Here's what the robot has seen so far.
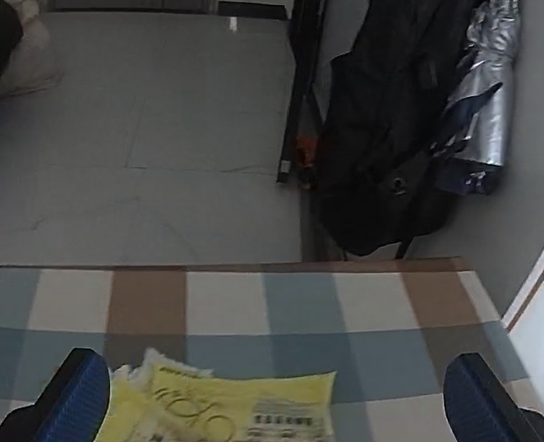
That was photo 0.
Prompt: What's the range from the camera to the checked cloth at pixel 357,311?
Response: approx. 16.3 in

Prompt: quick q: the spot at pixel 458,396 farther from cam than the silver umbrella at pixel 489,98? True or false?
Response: false

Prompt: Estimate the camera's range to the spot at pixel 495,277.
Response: approx. 21.2 in

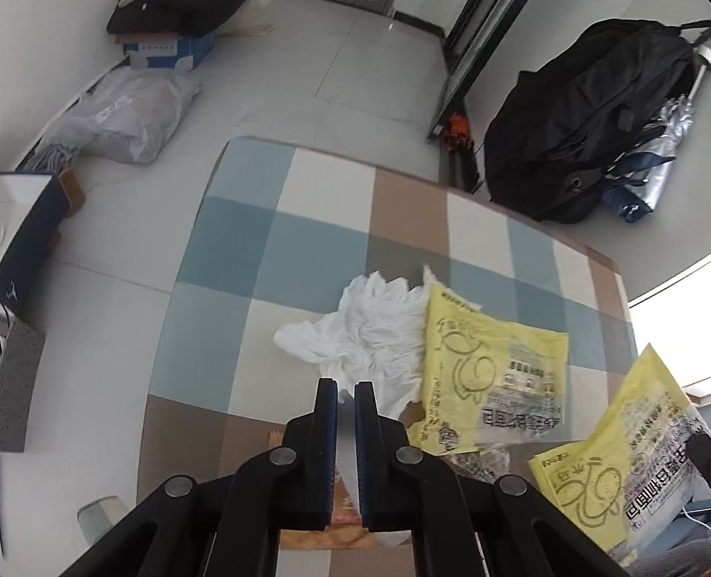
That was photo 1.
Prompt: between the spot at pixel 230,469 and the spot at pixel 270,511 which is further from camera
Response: the spot at pixel 230,469

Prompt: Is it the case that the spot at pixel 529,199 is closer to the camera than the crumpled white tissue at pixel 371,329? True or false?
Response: false

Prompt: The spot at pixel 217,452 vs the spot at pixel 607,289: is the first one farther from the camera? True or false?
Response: false

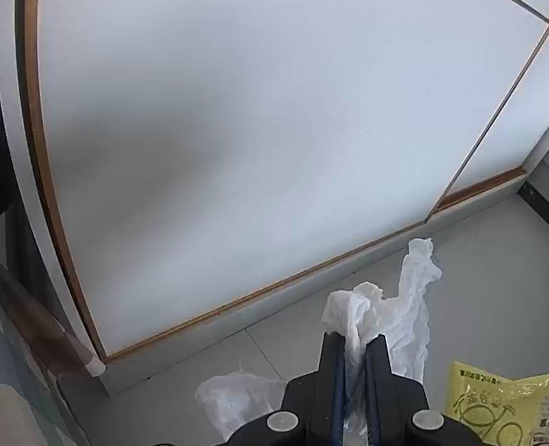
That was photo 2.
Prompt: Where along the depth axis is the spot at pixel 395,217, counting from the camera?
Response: approx. 30.6 in

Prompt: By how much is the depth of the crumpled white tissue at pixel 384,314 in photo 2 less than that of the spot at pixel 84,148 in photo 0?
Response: 48.0 in

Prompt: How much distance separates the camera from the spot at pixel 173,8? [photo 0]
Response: approx. 94.8 in

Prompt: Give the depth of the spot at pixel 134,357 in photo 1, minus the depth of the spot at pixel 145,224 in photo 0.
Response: -24.0 in

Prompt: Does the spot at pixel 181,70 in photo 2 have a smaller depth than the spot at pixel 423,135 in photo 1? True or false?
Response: true

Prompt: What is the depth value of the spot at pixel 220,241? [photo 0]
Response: approx. 43.8 in

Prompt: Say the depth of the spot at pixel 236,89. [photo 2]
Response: approx. 13.0 in

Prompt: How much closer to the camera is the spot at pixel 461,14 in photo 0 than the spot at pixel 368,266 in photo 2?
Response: 17.3 in

